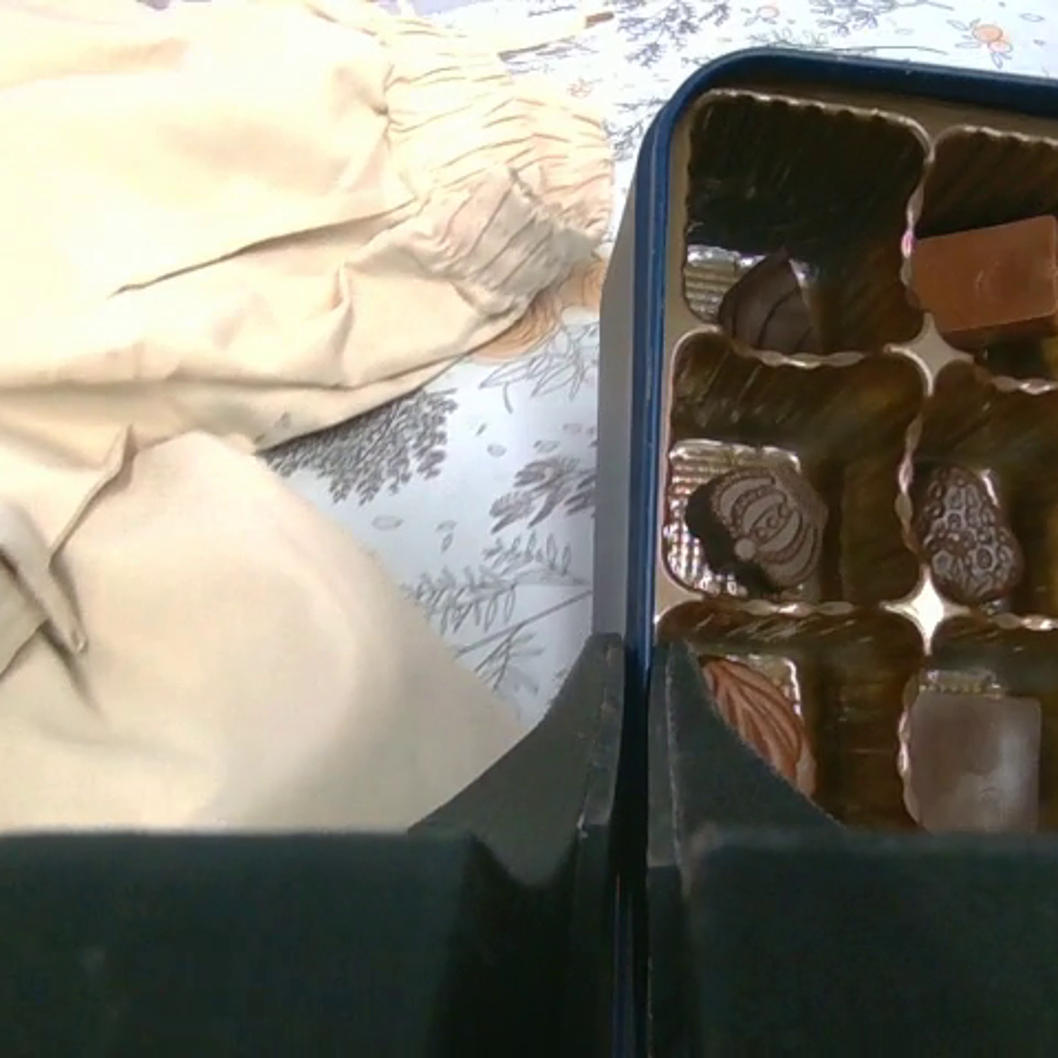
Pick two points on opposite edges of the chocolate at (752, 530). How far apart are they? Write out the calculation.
Real span ≈ 2.4 cm
Endpoints: (693, 530), (823, 530)
Span in pixels = 823 - 693 = 130 px
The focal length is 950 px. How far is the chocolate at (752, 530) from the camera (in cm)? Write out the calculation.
Depth = focal length × real span / span in pixels = 950 × 2.4 / 130 = 17.5 cm
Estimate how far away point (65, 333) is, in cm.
25.6
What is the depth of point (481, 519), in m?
0.281
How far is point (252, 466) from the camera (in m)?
0.248
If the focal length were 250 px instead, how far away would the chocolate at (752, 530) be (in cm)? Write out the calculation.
Depth = focal length × real span / span in pixels = 250 × 2.4 / 130 = 4.6 cm
